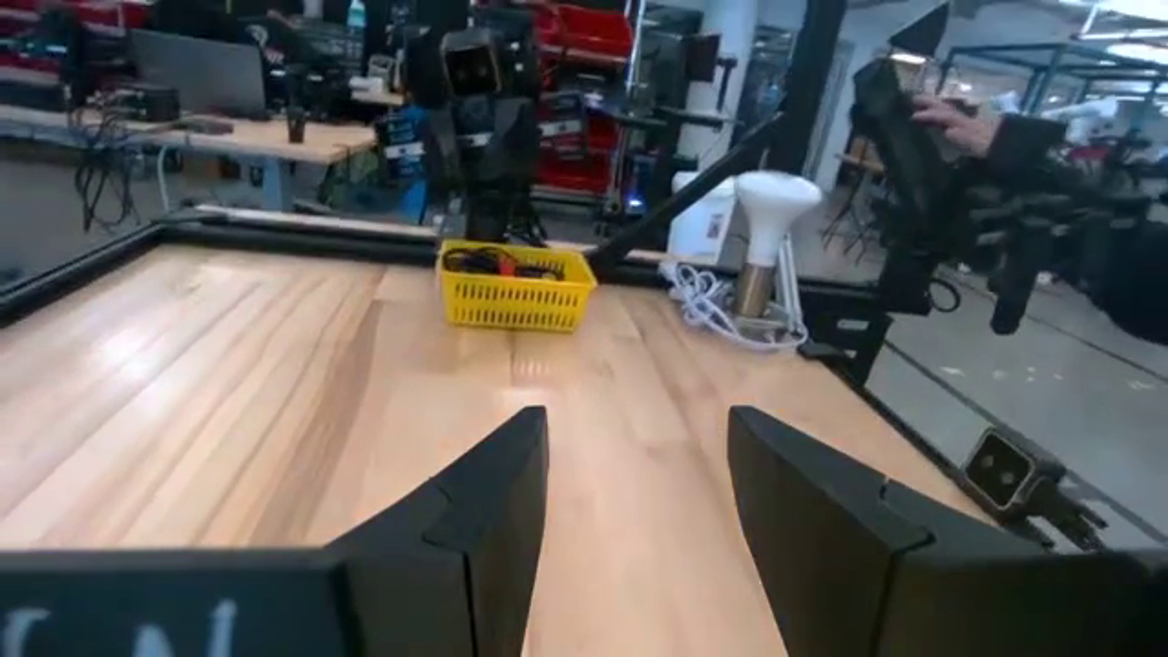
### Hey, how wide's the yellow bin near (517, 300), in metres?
0.146 metres.

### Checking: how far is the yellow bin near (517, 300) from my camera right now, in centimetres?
57.4 centimetres.

